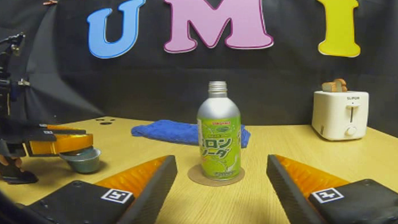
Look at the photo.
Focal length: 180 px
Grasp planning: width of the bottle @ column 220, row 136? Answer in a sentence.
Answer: To grasp the bottle @ column 220, row 136, the gripper must open about 6.6 cm.
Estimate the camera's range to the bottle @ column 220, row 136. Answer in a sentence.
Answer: The distance between the camera and the bottle @ column 220, row 136 comes out to 25.6 cm.
